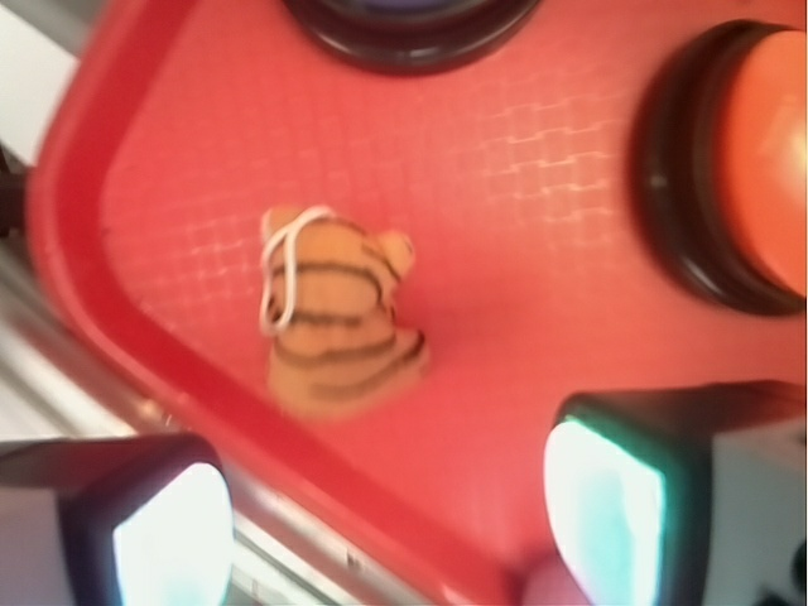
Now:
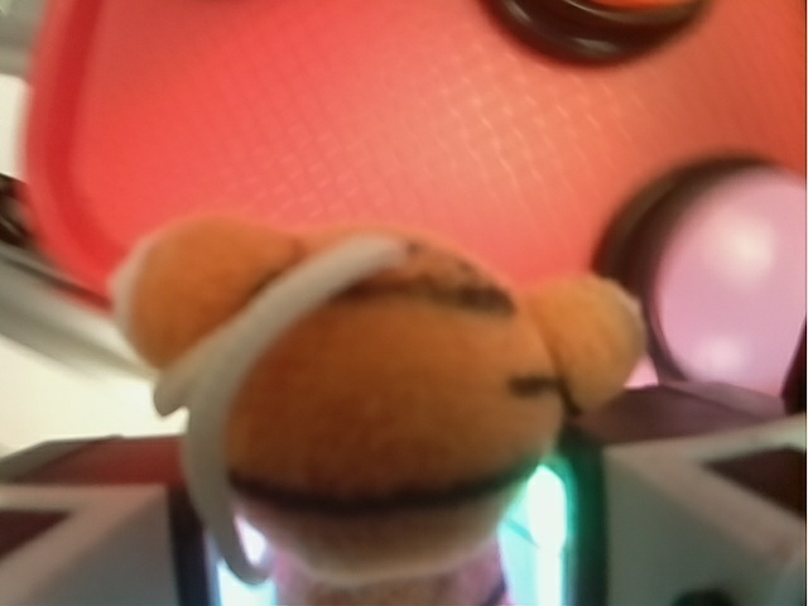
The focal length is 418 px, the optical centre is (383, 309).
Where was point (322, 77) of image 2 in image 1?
[477, 236]
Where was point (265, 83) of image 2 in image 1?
[411, 211]
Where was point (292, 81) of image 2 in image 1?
[442, 223]
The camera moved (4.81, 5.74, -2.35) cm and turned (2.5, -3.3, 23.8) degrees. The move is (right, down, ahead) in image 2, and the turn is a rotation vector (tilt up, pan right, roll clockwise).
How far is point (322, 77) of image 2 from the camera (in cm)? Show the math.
Match in image 1: (477, 236)
Lens distortion: small
Without the rotation = (477, 236) rotated by (-2.5, 3.3, -23.8) degrees = (467, 217)
Shift in x = 467 - 322 = 145 px
Pixels from centre = 467 - 383 = 84 px
Depth = (focal length * move right - pixels from centre * move ahead) / shift = (418 * 4.81 - 84 * (-2.35)) / 145 = (2010.58 - (-197.4)) / 145 = 2207.98 / 145 = 15.2 cm
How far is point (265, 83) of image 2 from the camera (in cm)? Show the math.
Match in image 1: (411, 211)
Lens distortion: small
Without the rotation = (411, 211) rotated by (-2.5, 3.3, -23.8) degrees = (396, 221)
Shift in y = 221 - 83 = 138 px
Pixels from centre = 221 - 309 = -88 px
Depth = (focal length * move down - pixels from centre * move ahead) / shift = (418 * 5.74 - (-88) * (-2.35)) / 138 = (2399.32 - 206.8) / 138 = 2192.52 / 138 = 15.9 cm
